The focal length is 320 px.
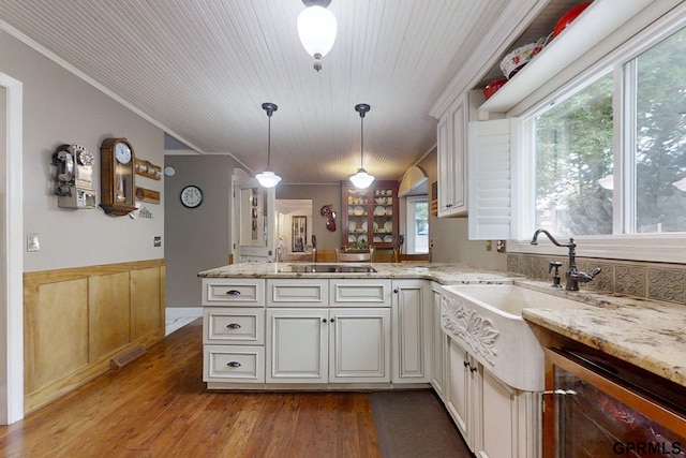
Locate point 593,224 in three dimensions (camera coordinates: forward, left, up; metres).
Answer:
(1.67, -1.32, 0.02)

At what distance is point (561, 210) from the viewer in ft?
6.36

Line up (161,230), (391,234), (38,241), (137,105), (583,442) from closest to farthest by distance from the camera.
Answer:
(583,442) < (38,241) < (137,105) < (161,230) < (391,234)

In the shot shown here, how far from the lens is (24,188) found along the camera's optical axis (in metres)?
2.07

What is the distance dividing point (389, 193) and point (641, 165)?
5.32m

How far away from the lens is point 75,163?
2385mm

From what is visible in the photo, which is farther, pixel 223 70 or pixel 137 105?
pixel 137 105

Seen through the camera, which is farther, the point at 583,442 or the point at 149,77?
the point at 149,77

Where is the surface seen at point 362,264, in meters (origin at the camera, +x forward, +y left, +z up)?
(3.11, -0.19, -0.35)

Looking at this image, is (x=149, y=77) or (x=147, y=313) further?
(x=147, y=313)

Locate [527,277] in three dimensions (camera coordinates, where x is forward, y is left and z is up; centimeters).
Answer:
(207, -121, -32)

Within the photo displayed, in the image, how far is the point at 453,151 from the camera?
2625mm

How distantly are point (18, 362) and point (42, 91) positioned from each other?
181cm

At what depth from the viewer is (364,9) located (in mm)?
1741

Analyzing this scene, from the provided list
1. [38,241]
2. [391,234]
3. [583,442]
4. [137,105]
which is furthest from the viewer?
[391,234]

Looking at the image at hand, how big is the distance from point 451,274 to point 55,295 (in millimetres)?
2868

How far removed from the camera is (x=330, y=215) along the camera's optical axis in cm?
687

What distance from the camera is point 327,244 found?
22.7 feet

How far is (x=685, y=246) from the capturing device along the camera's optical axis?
1139 mm

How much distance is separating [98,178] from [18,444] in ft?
6.32

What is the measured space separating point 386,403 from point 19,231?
266 centimetres

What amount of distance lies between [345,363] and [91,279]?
2.21 m

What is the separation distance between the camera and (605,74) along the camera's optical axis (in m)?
1.56
